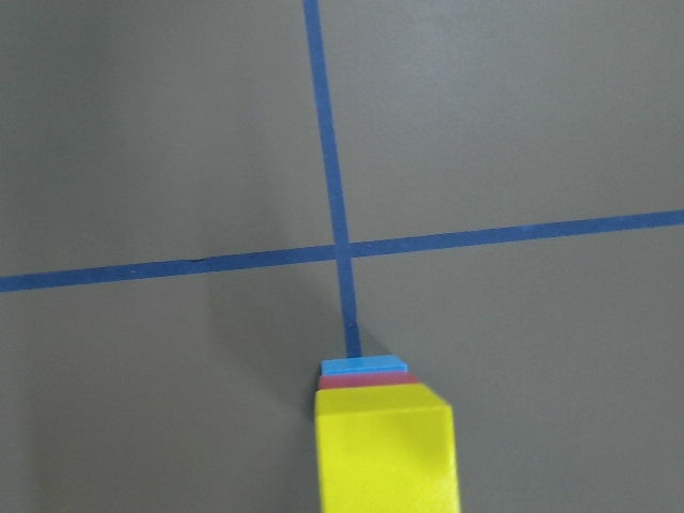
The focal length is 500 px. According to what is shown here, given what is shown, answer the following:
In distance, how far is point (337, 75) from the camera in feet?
1.102

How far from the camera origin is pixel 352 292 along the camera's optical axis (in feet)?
1.076

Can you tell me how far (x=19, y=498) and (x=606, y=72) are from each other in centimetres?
47.9

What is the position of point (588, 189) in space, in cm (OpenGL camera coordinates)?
(16.8, 4.8, -34.0)

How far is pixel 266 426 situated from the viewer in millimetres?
320

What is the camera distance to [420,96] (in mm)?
338

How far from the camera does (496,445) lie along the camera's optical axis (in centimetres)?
32.6

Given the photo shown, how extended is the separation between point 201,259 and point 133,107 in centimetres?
11.1

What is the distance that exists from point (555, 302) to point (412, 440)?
0.608ft

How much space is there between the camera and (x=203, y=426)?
12.51 inches

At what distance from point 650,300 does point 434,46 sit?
0.745 feet

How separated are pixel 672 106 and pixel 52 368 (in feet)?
1.483

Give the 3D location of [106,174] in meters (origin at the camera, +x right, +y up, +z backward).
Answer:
(-0.154, 0.056, -0.325)

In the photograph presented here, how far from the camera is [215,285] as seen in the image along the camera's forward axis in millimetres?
324

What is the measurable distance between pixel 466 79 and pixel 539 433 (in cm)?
24.2

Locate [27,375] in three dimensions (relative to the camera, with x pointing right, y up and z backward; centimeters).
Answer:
(-20.0, -7.4, -31.4)

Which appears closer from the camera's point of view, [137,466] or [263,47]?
[137,466]

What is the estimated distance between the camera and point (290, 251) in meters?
0.328

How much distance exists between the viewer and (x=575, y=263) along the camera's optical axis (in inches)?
13.23
